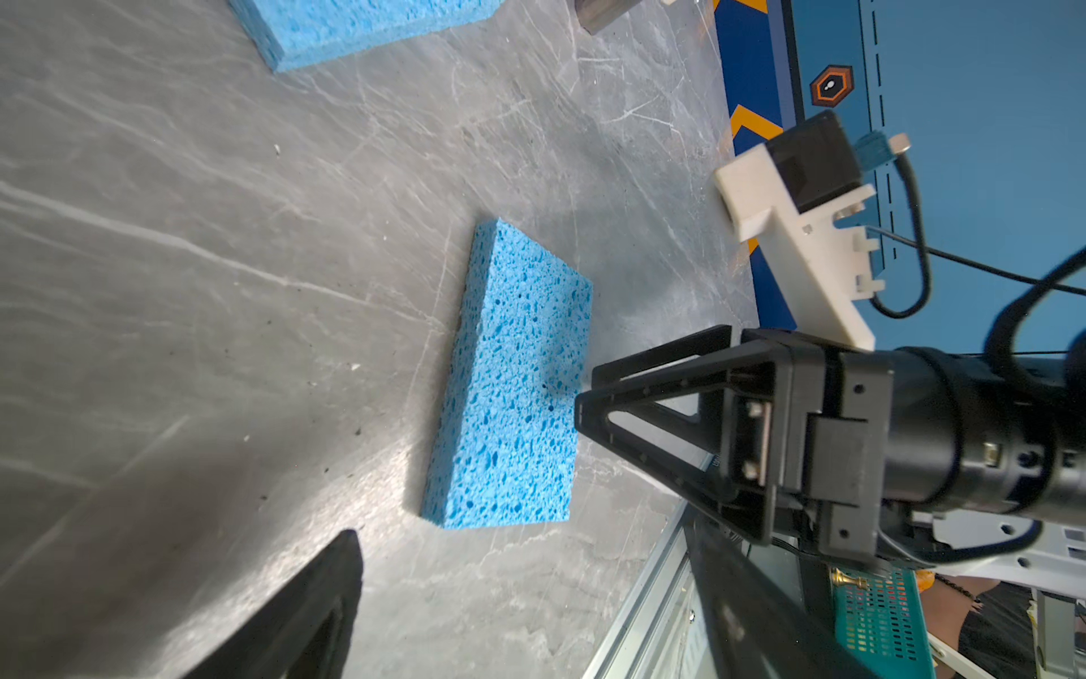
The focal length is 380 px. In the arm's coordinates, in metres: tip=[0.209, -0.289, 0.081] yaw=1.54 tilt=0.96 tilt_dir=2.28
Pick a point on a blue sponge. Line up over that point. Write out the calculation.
Blue sponge: at (507, 434)
Where the gripper would land: (387, 498)
Gap right in the image: about 0.044 m
Gap up in the image: about 0.018 m
Image right, in the arm's axes = (cos(yaw), sin(yaw)) = (cos(1.54), sin(1.54)) = (0.031, 1.000)
Image up, in the arm's axes = (-sin(yaw), cos(yaw)) = (-1.000, 0.031)
Move = gap right * image right + gap up * image up = 0.044 * (0.031, 1.000) + 0.018 * (-1.000, 0.031) = (-0.017, 0.045) m
New position = tip + move = (0.209, -0.289) + (-0.017, 0.045) = (0.192, -0.244) m
Length of the move = sqrt((-0.017)^2 + 0.045^2) = 0.048 m
Lined up before moving (within 0.02 m)? 0.048 >= 0.02, so no
